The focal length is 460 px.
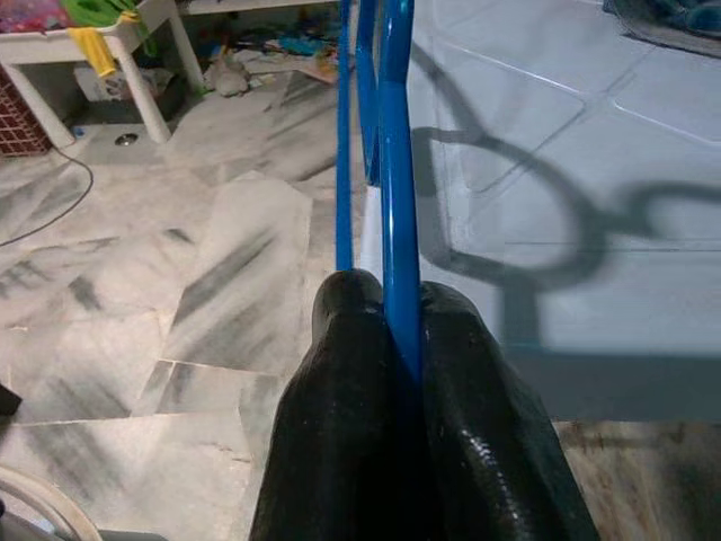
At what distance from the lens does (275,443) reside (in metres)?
0.063

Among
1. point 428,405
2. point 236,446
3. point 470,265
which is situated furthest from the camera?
point 236,446

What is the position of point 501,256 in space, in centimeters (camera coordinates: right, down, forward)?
(4.6, -0.5, 14.9)

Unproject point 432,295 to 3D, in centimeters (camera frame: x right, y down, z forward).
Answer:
(1.3, 0.5, 8.3)

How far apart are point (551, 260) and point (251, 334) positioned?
943 mm

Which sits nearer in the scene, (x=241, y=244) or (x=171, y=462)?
(x=171, y=462)

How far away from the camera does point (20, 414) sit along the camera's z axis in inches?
37.52

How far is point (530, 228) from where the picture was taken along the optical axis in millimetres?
157

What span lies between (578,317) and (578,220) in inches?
1.68

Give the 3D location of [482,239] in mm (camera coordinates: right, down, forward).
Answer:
(41, -11, 156)

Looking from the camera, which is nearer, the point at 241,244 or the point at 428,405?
the point at 428,405

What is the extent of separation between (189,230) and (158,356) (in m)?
0.413

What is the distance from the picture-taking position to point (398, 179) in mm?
93

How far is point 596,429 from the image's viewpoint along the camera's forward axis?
2.688 feet

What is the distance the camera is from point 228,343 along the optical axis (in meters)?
1.016

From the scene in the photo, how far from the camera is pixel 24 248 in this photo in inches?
51.81

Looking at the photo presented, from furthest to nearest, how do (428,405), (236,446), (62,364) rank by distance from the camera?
(62,364)
(236,446)
(428,405)

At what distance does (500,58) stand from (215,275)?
1020 millimetres

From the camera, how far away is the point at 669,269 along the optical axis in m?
0.142

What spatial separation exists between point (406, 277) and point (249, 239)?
1.201 m

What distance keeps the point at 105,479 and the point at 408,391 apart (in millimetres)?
985

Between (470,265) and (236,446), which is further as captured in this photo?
(236,446)

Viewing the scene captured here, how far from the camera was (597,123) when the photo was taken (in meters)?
0.202
